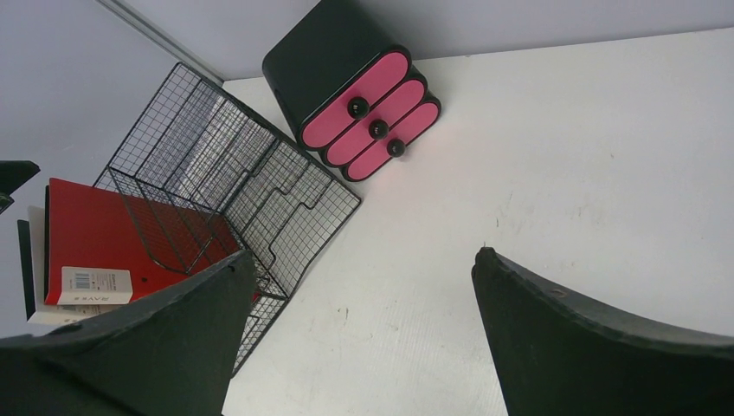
Prompt: The surface at (608, 335) or the surface at (617, 198): which one is farther away from the camera? Answer in a sentence.
Response: The surface at (617, 198) sits farther back.

Prompt: Need depth of the surface at (307, 276) from the camera. Answer in a sentence.
Response: It's about 64.6cm away.

Prompt: dist the surface at (687, 95) to the surface at (307, 276)? Tell me briefly.
Response: Close to 58.5cm.

Prompt: how far is the surface at (608, 335) from the surface at (617, 198) in real life
Tell me briefly.
Response: 46.2cm

Prompt: Compute the depth of the surface at (714, 266) in camera coordinates. Answer in a sentence.
Response: The camera is 37.8cm from the surface at (714, 266).

Prompt: Is the surface at (687, 95) in excess of 30cm from the lens?
Response: yep

Prompt: Report the depth value at the surface at (50, 24). Tell me briefly.
Response: 74.9cm, roughly.

